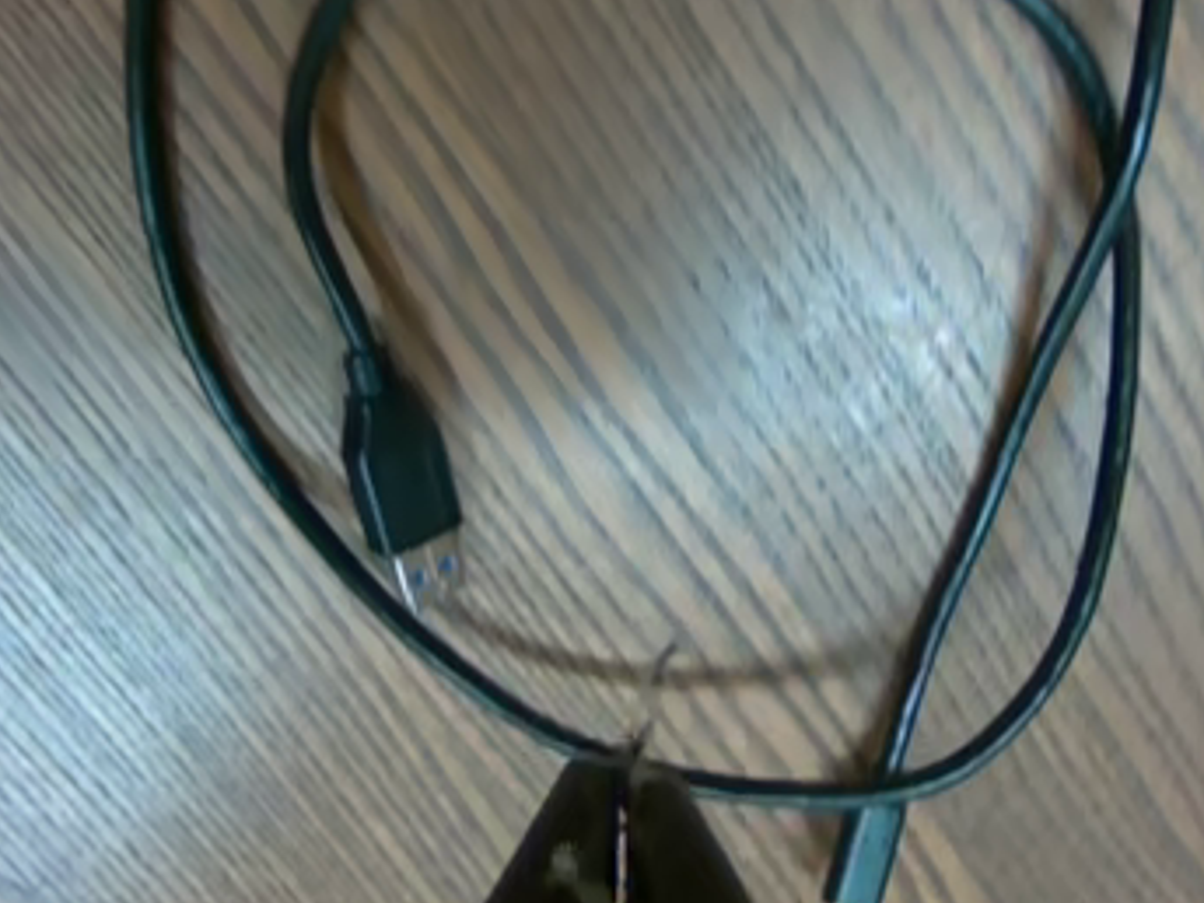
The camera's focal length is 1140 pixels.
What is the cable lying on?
A surface with a wood-grain pattern
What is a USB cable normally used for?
It is used to charge devices or transfer data between them.
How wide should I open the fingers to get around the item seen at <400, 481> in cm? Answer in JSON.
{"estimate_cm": 1.8}
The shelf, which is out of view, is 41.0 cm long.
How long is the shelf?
The shelf is 41.0 cm long.
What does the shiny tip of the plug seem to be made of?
Metal
